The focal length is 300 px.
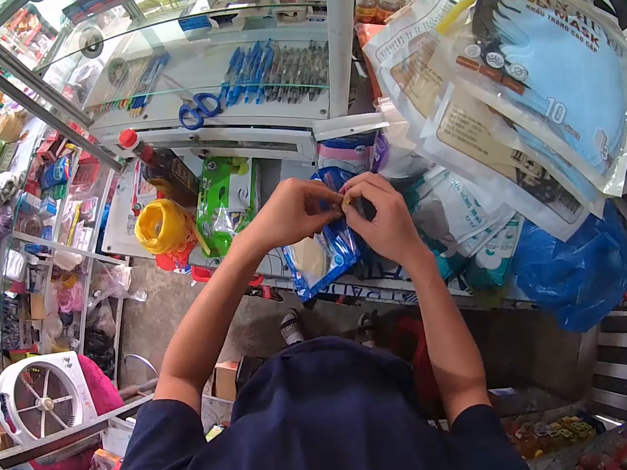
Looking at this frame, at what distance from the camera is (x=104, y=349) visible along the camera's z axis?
4.364 ft

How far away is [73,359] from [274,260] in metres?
0.846

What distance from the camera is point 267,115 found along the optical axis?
1.554 ft

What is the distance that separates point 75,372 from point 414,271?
108.2 cm

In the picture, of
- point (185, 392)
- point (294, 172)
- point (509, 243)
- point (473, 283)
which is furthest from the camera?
point (294, 172)

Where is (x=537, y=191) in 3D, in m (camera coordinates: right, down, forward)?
(0.181, -0.038, 0.187)

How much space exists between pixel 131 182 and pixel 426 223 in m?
0.708

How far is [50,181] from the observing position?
3.279 ft

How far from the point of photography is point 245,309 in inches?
61.71

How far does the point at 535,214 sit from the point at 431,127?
0.111 metres

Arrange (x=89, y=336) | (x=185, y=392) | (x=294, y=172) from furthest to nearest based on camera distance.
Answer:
(x=89, y=336) > (x=294, y=172) > (x=185, y=392)

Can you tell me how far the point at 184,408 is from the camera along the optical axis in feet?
0.993

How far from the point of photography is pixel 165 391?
1.110 feet

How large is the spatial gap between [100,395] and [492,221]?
1.219m

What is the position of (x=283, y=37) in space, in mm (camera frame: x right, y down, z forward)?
(-50, -402, 504)

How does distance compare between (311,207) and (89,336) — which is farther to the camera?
(89,336)

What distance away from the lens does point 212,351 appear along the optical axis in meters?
0.382

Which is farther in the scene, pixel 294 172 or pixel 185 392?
pixel 294 172

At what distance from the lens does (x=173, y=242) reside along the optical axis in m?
0.573

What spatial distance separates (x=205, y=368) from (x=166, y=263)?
318 millimetres

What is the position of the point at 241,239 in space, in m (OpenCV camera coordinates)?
(-0.092, 0.006, 0.377)

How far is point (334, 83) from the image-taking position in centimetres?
37.6
